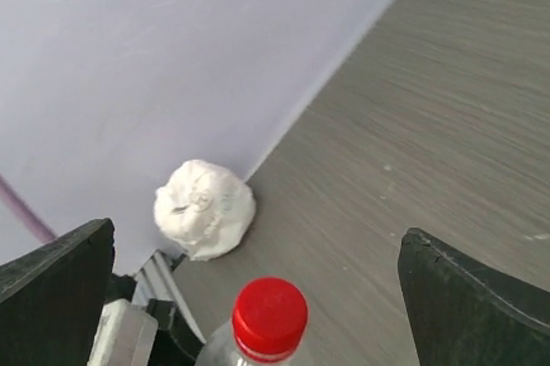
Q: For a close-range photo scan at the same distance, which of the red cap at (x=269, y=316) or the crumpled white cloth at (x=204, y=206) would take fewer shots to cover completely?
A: The red cap
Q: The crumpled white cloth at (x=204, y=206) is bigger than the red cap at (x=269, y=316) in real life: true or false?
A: True
